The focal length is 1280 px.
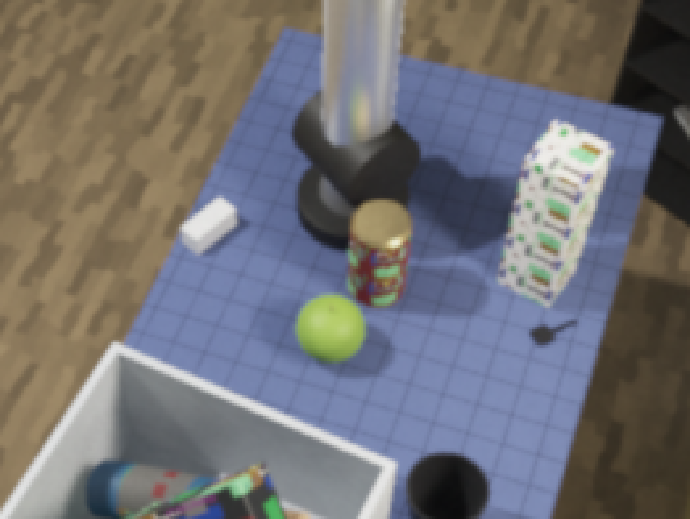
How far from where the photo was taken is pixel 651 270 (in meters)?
2.44

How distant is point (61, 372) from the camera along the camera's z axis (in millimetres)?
2259

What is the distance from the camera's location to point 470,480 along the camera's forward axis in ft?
4.20

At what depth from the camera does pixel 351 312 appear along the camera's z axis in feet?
4.58

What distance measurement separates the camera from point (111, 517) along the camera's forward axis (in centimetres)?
122.6
